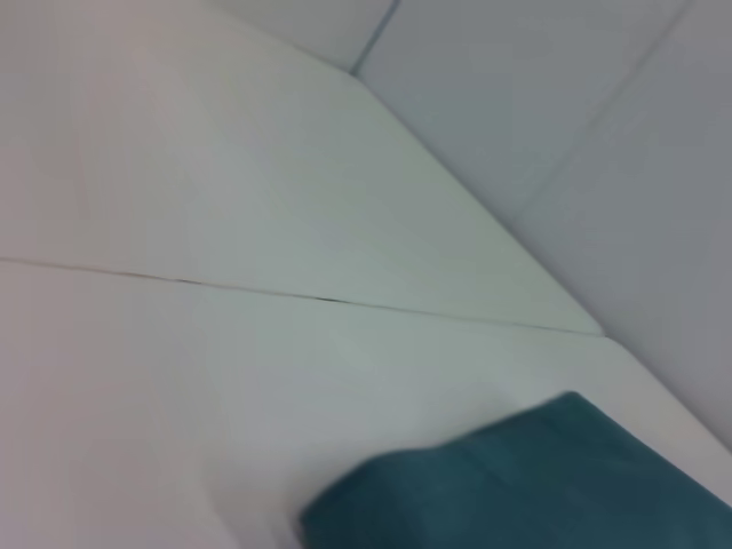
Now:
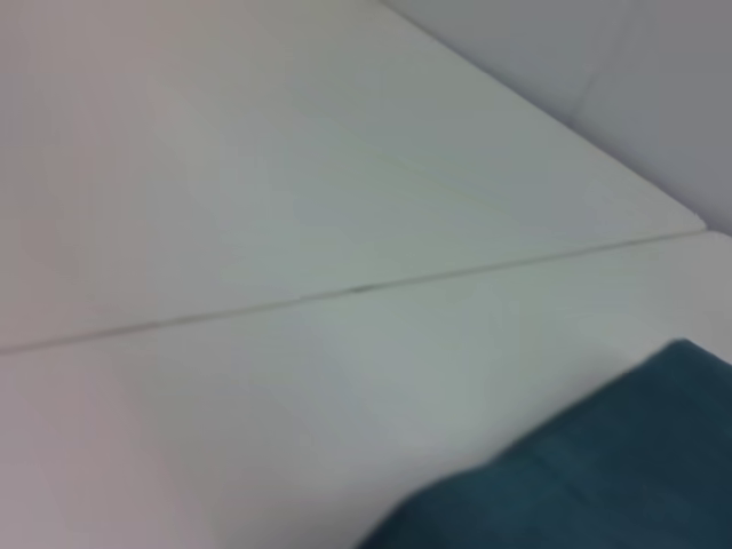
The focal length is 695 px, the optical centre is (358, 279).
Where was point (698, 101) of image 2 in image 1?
[615, 228]
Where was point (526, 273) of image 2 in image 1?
[459, 327]
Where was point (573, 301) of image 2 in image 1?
[493, 358]
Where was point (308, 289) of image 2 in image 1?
[286, 288]
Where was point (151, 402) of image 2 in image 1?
[158, 336]
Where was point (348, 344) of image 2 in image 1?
[314, 338]
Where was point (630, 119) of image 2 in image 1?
[558, 231]
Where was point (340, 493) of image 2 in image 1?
[299, 443]
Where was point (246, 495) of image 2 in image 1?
[227, 424]
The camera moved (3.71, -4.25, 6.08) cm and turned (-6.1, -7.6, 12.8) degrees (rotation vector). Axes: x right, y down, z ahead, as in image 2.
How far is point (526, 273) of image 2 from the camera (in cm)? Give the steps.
In image 1: (459, 327)
Lens distortion: small
Corrected for the turn = (459, 327) rotated by (6.1, 7.6, -12.8) degrees = (555, 219)
Parallax in y = 219 − 273 = -54 px
Pixels from centre = 219 − 279 = -60 px
Depth = (focal length × move down − pixels from centre × move ahead) ÷ parallax = (695 × (-4.25) − (-60) × 6.08) ÷ (-54) = (-2953.75 − (-364.8)) ÷ (-54) = -2588.95 ÷ (-54) = 47.9 cm
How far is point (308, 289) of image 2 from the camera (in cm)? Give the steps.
In image 1: (286, 288)
Lens distortion: small
Corrected for the turn = (286, 288) rotated by (6.1, 7.6, -12.8) degrees = (373, 220)
Parallax in y = 220 − 289 = -69 px
Pixels from centre = 220 − 279 = -59 px
Depth = (focal length × move down − pixels from centre × move ahead) ÷ parallax = (695 × (-4.25) − (-59) × 6.08) ÷ (-69) = (-2953.75 − (-358.72)) ÷ (-69) = -2595.03 ÷ (-69) = 37.6 cm
